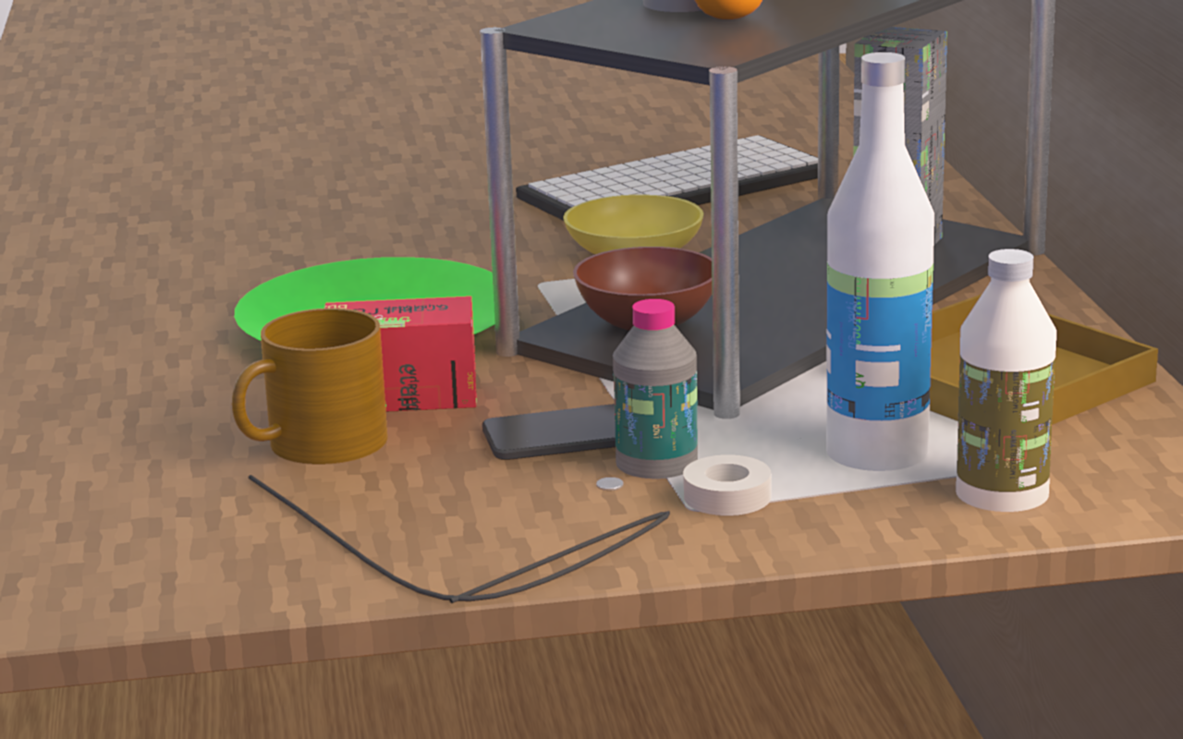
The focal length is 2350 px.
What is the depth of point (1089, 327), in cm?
190.5
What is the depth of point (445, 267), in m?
2.13
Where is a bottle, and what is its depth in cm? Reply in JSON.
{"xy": [879, 290], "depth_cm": 167.3}
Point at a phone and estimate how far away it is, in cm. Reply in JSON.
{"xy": [551, 432], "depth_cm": 178.9}
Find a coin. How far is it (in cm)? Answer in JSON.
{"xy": [609, 484], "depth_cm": 171.6}
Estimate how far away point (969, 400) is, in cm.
164.2
